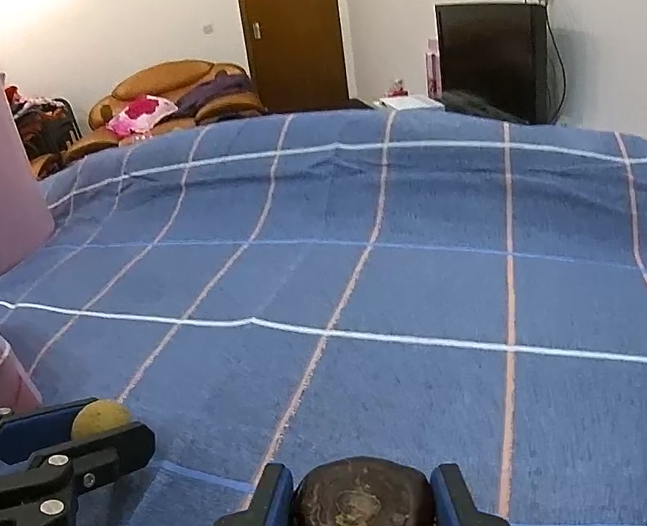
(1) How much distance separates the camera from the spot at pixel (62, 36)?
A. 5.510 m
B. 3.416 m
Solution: B
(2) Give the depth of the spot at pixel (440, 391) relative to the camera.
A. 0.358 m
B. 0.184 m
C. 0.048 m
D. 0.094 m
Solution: B
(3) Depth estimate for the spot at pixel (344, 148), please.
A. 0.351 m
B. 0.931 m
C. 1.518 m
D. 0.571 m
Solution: A
